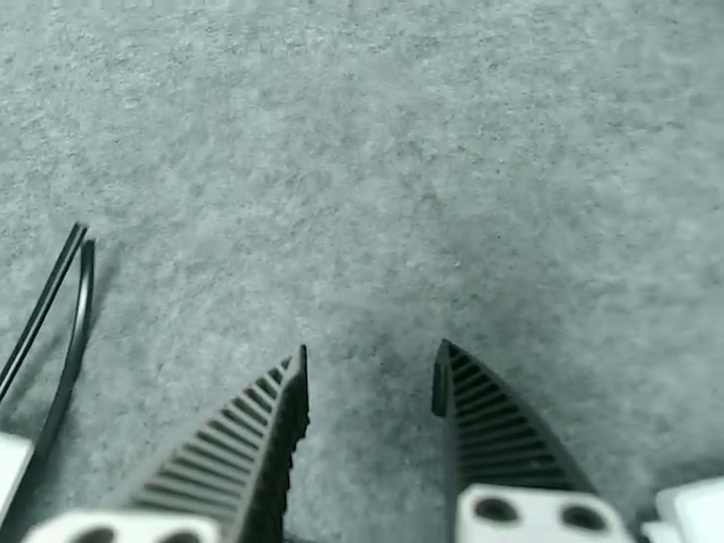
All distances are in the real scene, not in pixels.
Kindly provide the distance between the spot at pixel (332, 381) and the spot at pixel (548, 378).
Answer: 0.069 m
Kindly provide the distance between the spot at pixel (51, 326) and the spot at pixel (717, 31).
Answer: 0.259 m
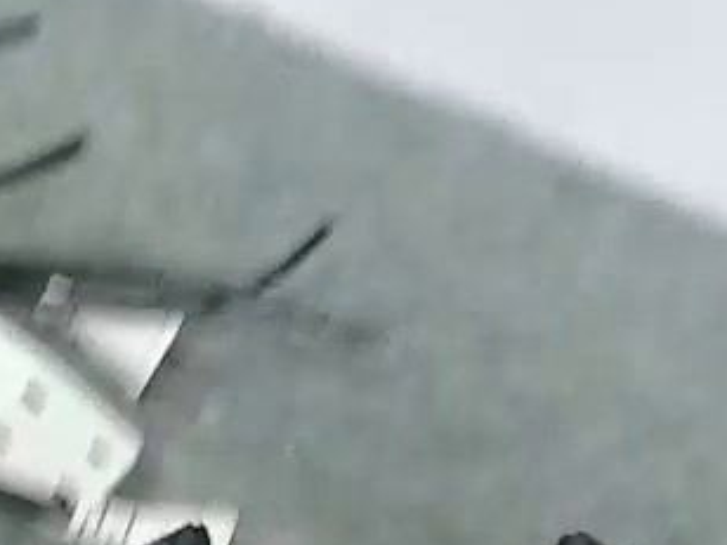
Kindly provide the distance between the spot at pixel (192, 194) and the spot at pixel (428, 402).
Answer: 0.110 m
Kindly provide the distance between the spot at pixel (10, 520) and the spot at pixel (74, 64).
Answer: 0.196 m
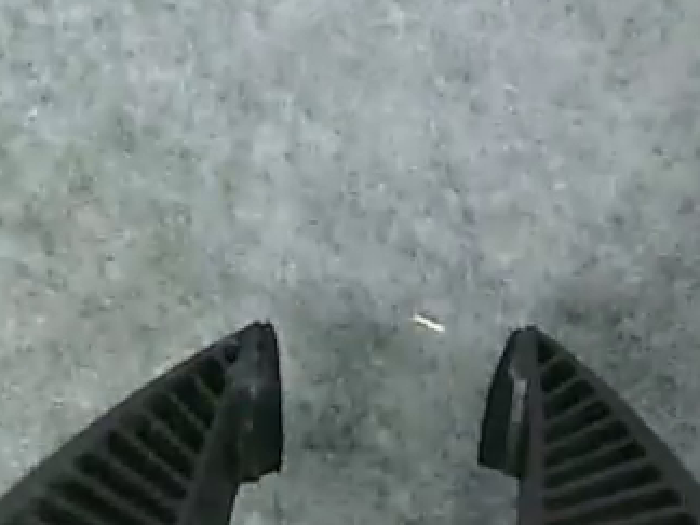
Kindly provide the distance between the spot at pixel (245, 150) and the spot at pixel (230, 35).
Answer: 0.018 m
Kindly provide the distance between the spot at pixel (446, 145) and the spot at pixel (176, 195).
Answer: 0.041 m
